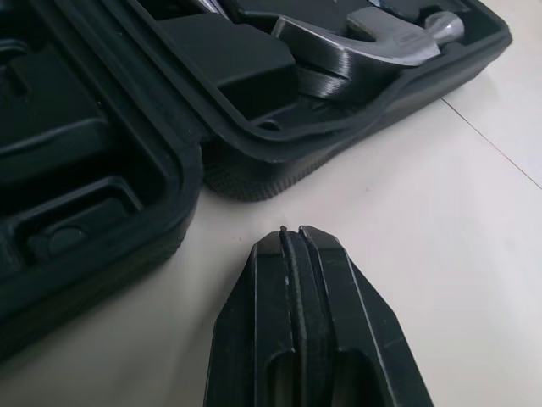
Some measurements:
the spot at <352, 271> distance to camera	68 mm
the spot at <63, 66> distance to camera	85 mm
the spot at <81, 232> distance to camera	79 mm
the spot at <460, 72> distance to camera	142 mm
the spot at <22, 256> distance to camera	72 mm
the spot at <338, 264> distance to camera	69 mm
